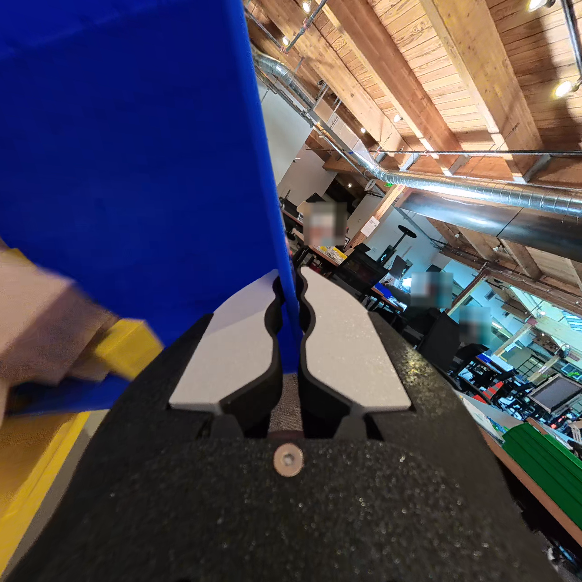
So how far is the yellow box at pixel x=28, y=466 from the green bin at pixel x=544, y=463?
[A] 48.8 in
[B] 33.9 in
A
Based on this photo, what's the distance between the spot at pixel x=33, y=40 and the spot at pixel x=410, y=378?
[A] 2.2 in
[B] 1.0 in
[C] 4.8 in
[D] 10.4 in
D
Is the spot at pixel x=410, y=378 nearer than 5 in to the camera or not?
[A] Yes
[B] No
A
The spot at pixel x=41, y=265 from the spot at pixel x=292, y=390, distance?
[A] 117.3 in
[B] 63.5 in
B
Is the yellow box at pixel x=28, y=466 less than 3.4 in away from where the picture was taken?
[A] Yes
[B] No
B
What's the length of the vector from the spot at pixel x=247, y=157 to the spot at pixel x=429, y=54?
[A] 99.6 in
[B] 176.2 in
B
